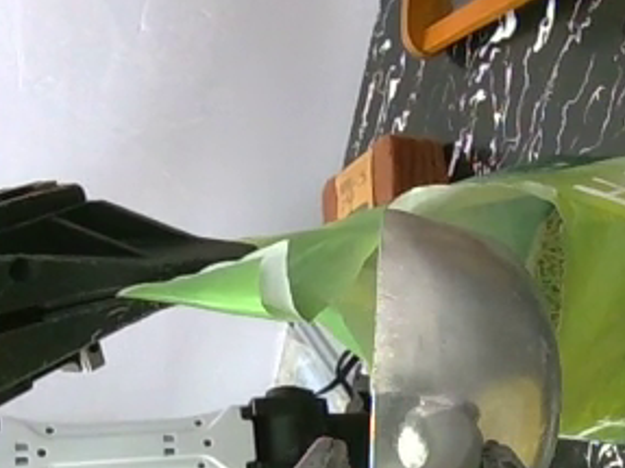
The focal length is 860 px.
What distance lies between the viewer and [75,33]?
848 millimetres

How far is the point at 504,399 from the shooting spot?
16.5 cm

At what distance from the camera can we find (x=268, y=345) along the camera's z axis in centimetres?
105.3

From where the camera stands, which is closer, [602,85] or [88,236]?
[88,236]

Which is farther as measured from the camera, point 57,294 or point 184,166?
point 184,166

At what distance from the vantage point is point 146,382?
1.02 metres

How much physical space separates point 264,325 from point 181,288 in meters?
0.77

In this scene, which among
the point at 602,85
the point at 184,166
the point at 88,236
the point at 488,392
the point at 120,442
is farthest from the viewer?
the point at 184,166

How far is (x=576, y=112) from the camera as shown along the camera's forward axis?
1.896ft

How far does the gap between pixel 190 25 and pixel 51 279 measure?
1.985ft

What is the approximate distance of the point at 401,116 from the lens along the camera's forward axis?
81.8 cm

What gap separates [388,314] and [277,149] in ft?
2.56

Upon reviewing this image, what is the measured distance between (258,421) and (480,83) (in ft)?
1.07

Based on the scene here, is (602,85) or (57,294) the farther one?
(602,85)

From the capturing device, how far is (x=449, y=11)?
738 millimetres

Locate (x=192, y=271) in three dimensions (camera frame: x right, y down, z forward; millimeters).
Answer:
(-42, 14, 317)

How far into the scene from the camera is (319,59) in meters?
0.92

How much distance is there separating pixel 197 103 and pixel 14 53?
0.17 m

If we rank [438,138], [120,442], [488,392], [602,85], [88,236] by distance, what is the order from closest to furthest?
1. [488,392]
2. [88,236]
3. [602,85]
4. [120,442]
5. [438,138]

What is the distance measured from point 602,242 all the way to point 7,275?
196 mm

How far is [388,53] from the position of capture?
2.803ft

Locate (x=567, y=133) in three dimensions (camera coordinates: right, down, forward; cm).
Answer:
(17.5, -6.9, 58.3)

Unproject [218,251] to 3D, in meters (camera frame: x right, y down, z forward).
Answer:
(-0.034, 0.007, 0.323)
